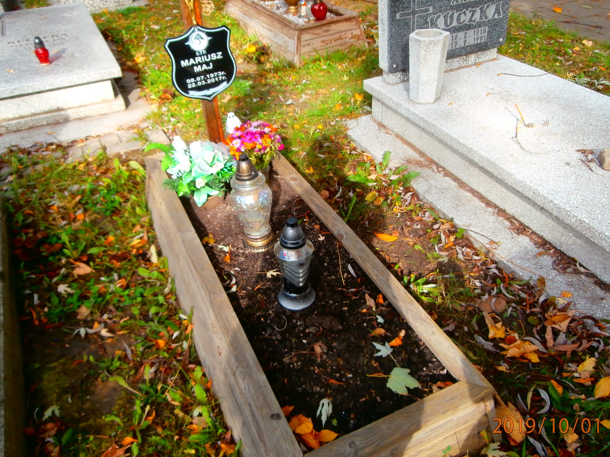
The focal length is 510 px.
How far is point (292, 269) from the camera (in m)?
1.605
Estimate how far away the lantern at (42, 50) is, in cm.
398.0
